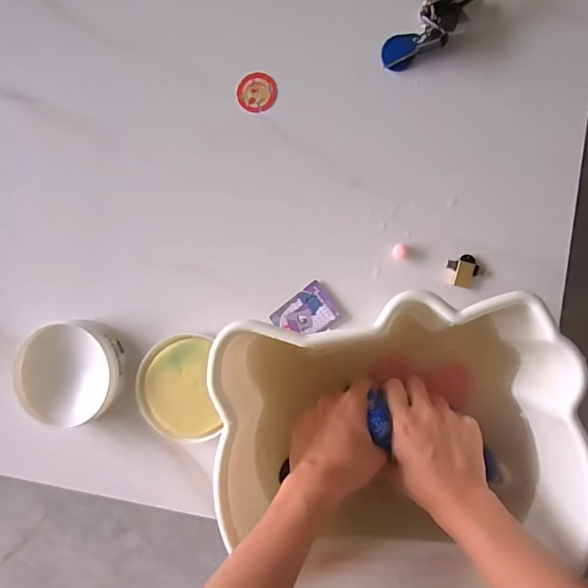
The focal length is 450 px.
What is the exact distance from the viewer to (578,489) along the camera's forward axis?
31.3 cm

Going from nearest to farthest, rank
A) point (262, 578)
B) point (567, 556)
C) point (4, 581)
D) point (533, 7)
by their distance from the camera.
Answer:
point (262, 578), point (567, 556), point (533, 7), point (4, 581)

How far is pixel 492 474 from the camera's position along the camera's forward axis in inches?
14.96

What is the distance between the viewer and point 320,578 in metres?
0.351

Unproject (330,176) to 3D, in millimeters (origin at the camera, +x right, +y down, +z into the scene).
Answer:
(35, -115, 443)

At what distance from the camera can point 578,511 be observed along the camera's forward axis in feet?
1.032

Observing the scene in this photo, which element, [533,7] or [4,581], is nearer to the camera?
[533,7]

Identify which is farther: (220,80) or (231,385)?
(220,80)

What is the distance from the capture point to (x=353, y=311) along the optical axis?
43.3 centimetres

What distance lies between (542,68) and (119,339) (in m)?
0.479

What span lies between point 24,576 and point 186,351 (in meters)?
0.870

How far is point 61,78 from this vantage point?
47.4cm

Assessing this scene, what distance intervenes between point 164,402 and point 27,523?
74.7cm

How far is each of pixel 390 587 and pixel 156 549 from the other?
0.704 m

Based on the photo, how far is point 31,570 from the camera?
943 mm

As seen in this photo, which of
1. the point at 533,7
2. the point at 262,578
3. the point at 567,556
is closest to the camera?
the point at 262,578

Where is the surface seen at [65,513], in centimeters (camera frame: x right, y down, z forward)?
(-46.3, 44.6, 91.9)

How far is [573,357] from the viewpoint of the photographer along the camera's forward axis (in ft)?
1.005

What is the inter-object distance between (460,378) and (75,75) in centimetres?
49.1

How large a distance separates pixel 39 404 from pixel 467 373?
40.8 cm

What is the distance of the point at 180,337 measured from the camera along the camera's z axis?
44.3 cm

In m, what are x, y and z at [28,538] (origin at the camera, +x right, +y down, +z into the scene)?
(-0.547, 0.505, 0.936)
